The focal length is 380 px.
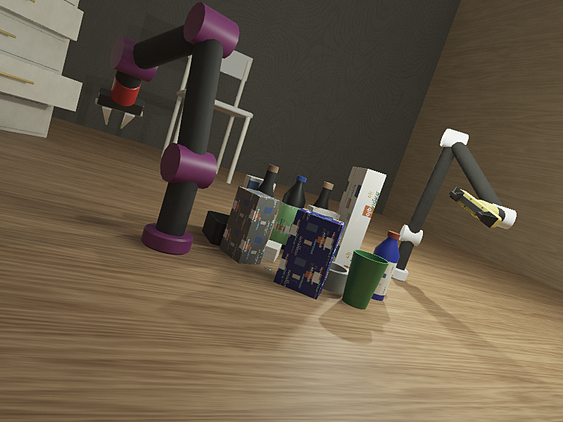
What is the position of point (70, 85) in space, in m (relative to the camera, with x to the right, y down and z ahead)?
(-0.907, -0.541, 1.647)

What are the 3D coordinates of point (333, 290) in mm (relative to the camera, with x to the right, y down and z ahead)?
(123, 185, 896)

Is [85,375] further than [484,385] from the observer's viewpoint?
No

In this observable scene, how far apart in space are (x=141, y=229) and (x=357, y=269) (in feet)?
1.640

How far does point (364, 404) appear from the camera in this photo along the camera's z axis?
0.482 meters

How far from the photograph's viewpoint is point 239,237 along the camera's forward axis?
0.888 meters

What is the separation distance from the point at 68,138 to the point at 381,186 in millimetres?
1748

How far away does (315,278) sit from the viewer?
804 mm

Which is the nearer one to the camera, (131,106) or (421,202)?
(131,106)

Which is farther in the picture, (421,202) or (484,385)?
(421,202)

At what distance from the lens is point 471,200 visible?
3.011ft

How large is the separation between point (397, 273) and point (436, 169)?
352 mm

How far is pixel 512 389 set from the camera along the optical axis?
2.230 feet

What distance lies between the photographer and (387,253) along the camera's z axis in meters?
0.932

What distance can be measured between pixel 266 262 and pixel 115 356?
0.562m

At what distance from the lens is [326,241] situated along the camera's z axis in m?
0.794

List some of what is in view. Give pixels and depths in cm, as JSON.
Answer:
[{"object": "block", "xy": [271, 251], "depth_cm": 97.1}, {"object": "bottle", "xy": [288, 212], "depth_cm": 113.2}, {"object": "box", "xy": [357, 211], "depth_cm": 102.9}]

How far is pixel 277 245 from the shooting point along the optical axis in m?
1.011
